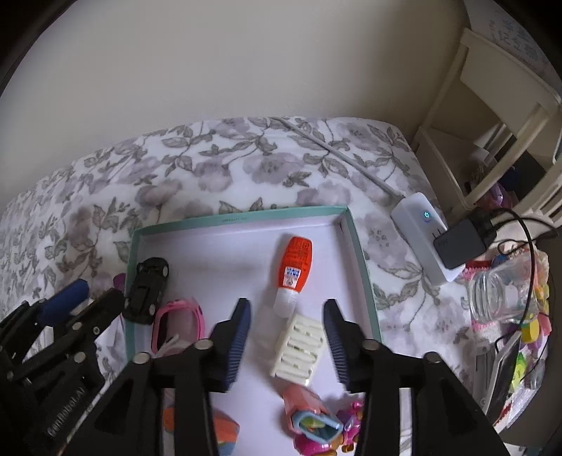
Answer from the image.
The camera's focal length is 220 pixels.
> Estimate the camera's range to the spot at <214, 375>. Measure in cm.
About 6.1 cm
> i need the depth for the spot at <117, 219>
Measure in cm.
About 22.4 cm
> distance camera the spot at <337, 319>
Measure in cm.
About 9.3 cm
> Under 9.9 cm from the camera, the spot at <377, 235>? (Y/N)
N
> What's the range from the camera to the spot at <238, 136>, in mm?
About 288 mm
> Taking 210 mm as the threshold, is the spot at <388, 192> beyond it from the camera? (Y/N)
Y
